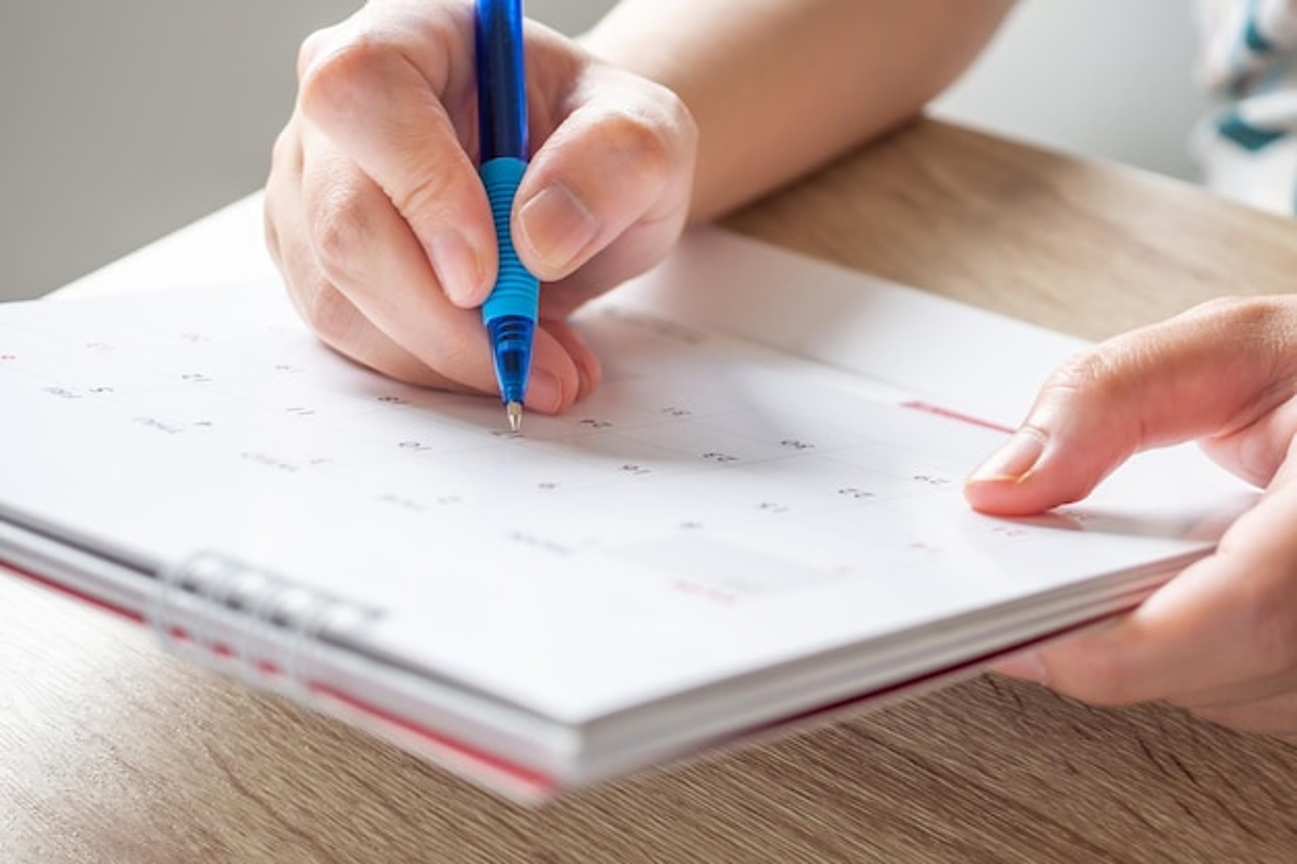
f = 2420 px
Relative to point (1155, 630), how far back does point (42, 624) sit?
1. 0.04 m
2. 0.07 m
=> 2. 0.07 m
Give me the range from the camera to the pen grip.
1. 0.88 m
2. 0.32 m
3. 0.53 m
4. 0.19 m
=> 3. 0.53 m
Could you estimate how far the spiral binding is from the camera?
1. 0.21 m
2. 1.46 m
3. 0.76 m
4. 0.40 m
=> 4. 0.40 m
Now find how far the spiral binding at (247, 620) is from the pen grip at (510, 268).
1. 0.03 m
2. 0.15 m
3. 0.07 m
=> 2. 0.15 m
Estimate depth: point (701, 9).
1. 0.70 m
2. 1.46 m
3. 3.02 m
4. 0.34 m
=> 1. 0.70 m
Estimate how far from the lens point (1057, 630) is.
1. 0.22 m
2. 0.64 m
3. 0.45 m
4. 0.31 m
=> 3. 0.45 m
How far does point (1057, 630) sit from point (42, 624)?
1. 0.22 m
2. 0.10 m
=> 1. 0.22 m
